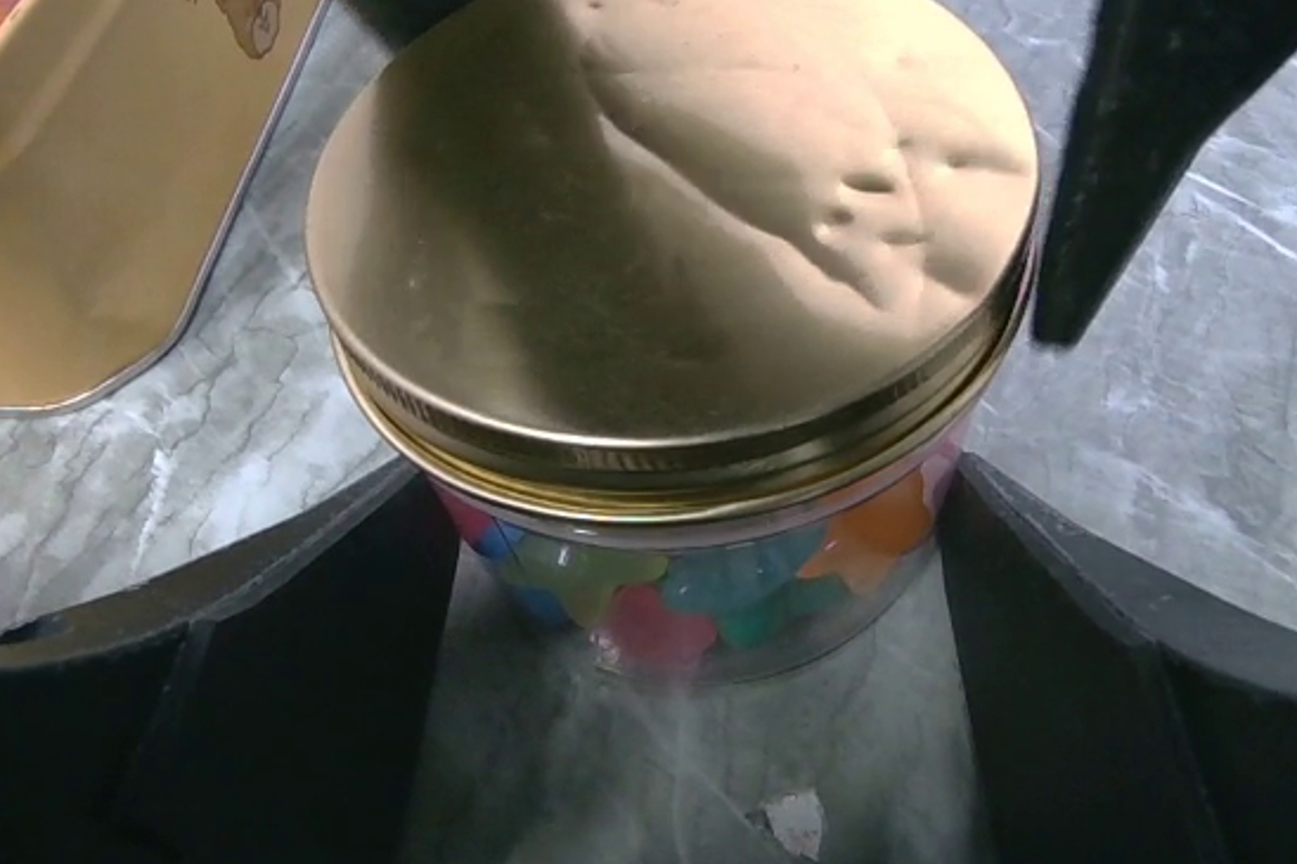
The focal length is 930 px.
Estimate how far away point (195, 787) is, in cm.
7.4
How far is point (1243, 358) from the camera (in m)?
0.171
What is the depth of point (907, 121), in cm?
10.3
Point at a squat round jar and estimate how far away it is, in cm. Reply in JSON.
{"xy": [675, 583], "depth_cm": 10.2}
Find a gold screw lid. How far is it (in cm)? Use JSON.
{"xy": [678, 190], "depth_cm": 9.7}
